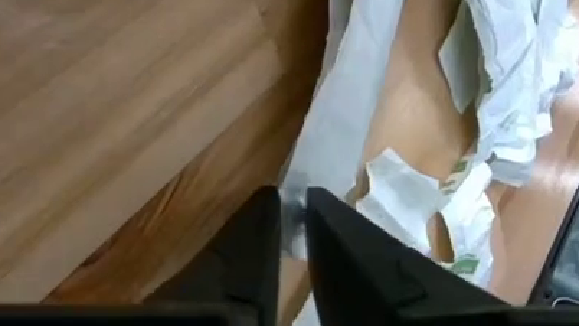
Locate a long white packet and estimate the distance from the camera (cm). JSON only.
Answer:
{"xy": [353, 82], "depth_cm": 11.5}

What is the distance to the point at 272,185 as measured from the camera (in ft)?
0.367

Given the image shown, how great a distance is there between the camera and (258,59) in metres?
0.102

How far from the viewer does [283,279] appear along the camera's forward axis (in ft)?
0.387

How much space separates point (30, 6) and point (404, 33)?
108 millimetres

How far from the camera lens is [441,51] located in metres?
0.160

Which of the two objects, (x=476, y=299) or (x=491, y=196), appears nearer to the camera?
(x=476, y=299)

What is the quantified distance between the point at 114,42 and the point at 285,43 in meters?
0.042

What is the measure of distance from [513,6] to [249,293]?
0.489ft

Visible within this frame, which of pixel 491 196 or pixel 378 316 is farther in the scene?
pixel 491 196

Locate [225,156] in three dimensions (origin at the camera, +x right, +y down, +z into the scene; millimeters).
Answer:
(-14, -1, 100)

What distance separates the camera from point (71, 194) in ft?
0.250

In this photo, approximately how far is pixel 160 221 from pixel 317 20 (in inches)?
2.39

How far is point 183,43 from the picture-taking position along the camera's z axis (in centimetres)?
8.7

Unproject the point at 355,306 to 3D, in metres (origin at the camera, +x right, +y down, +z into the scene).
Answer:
(0.010, 0.021, 0.072)

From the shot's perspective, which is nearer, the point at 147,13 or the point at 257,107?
the point at 147,13

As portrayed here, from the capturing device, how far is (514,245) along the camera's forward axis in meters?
0.257

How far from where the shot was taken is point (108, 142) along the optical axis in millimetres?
79
